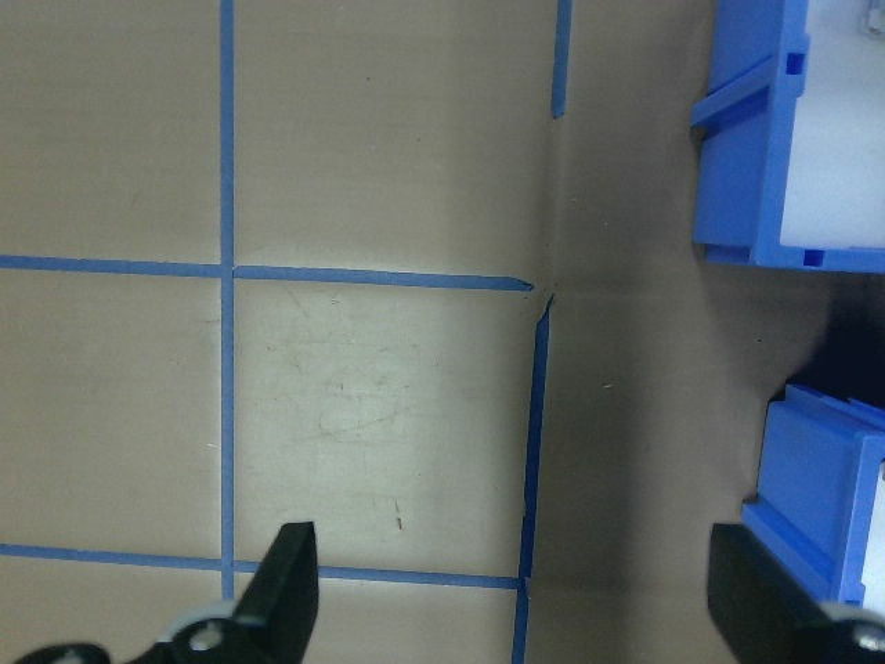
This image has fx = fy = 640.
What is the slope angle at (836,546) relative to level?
79 deg
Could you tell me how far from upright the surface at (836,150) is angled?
88 deg
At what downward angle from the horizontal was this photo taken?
82 deg
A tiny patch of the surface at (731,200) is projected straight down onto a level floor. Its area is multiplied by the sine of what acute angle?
1 deg
